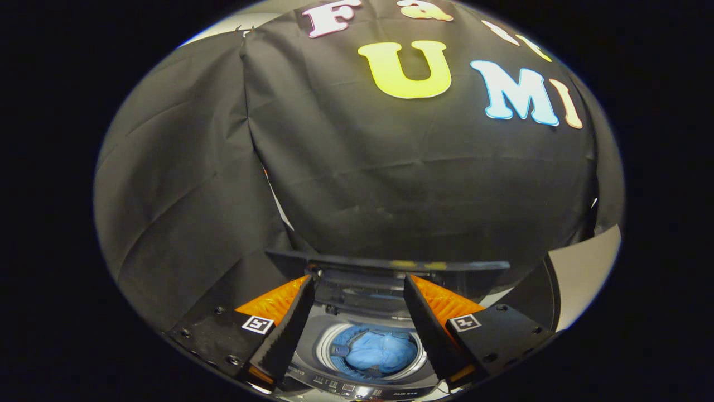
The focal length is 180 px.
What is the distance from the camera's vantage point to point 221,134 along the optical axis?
44.8 cm

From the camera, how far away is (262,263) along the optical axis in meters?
0.648

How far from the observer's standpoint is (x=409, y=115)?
0.554 m

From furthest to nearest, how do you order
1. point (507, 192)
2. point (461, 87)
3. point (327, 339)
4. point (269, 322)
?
point (507, 192), point (461, 87), point (327, 339), point (269, 322)

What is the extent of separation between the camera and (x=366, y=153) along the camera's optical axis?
640mm

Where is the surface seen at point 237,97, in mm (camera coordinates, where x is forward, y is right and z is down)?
(445, -483, -493)

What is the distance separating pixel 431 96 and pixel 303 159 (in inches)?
21.41

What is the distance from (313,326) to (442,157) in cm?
72.4

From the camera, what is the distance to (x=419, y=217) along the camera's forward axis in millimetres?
731

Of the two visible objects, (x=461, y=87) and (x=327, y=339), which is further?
(x=461, y=87)

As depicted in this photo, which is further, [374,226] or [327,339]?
[374,226]

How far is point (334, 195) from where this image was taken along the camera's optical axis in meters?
0.715

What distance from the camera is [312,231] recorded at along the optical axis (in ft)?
2.619

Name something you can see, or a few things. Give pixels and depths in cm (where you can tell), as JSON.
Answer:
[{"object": "clothes", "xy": [379, 351]}, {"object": "control panel", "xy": [346, 388]}, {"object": "lid", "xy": [385, 263], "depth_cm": 20.3}, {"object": "washing machine", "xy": [312, 365]}, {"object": "round drum", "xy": [329, 342], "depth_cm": 35.4}]

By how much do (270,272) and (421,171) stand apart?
777 mm

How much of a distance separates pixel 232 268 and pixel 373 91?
3.054 feet

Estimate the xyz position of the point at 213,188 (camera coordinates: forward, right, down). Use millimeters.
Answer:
(470, -511, -77)

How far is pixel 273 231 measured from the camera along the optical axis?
2.227 feet
